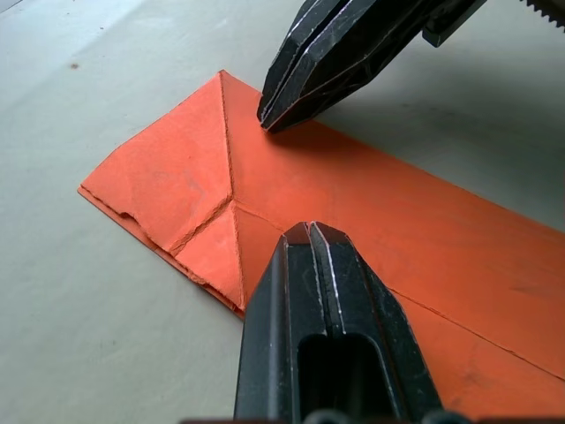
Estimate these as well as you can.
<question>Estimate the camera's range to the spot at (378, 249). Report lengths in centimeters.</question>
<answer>roughly 10.1 cm</answer>
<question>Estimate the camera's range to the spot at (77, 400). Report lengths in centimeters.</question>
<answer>roughly 8.2 cm</answer>
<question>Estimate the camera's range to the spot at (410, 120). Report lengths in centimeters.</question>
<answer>roughly 13.1 cm</answer>
